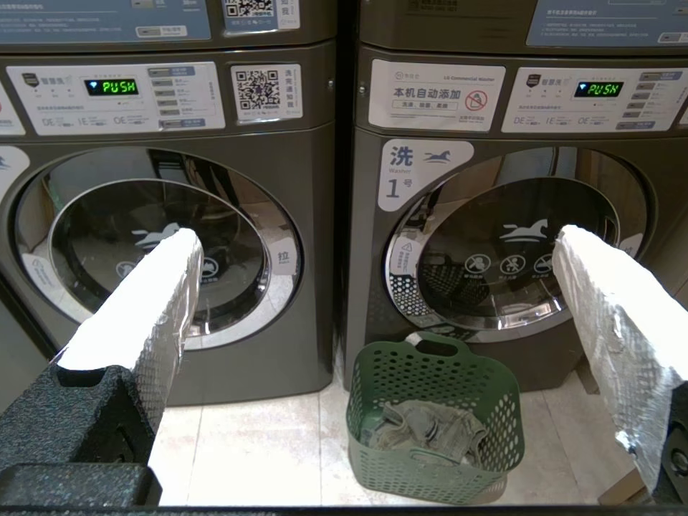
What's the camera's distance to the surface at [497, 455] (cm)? 110.5
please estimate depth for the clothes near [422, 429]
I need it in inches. 46.9
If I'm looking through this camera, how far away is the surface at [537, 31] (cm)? 62.8
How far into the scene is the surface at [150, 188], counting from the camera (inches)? 31.4
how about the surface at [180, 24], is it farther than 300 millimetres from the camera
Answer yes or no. yes
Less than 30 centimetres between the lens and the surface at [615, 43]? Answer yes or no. no
